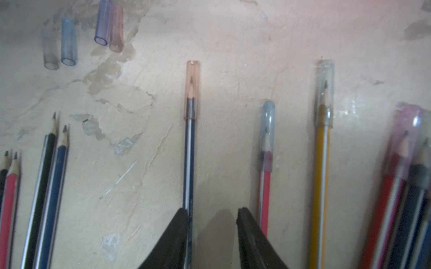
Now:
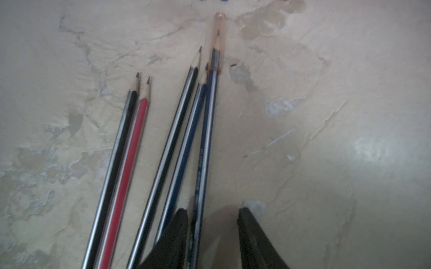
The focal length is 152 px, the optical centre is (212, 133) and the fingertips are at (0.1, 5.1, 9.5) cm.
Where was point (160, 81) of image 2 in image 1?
[28, 151]
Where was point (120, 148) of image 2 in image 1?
out of view
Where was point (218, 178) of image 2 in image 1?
[82, 224]
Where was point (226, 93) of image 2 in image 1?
[81, 147]
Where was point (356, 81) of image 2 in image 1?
[177, 106]
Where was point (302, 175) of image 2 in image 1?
[145, 200]
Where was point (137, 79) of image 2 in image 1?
[6, 157]
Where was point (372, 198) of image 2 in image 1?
[197, 202]
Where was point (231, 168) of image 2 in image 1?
[90, 212]
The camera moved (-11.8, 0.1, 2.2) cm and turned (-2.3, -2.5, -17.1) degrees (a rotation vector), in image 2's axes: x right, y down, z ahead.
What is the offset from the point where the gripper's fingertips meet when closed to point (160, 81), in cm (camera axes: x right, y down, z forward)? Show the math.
In image 1: (28, 151)
Lens distortion: small
With the camera's turn undone = (28, 151) rotated by (2.3, 2.5, 17.1) degrees = (46, 93)
Disparity in x = 46 - 160 = -114 px
Pixels from centre = 46 - 212 = -166 px
Depth = (focal length * move right - pixels from centre * move ahead) / disparity = (152 * (-11.8) - (-166) * 2.2) / (-114) = (-1793.6 - (-365.2)) / (-114) = -1428.4 / (-114) = 12.5 cm
Right of the camera ≈ -4.3 cm
Down from the camera ≈ -4.0 cm
From the fingertips = (right, down, depth) - fingertips = (-4.3, -4.0, 12.5) - (0.1, 5.1, 9.5) = (-4.4, -9.1, 3.0) cm
Between the fingers? no
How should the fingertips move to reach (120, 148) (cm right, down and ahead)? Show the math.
In image 1: out of view, so can't triangulate
Estimated depth ≈ 11.3 cm
Right of the camera = (x - centre x) * depth / focal length = (120 - 212) * 11.3 / 152 = -6.8 cm
Down from the camera = (y - centre y) * depth / focal length = (148 - 133) * 11.3 / 152 = 1.1 cm
From the fingertips = (right, down, depth) - fingertips = (-6.8, 1.1, 11.3) - (0.1, 5.1, 9.5) = (-6.9, -4.0, 1.8) cm
Between the fingers? no
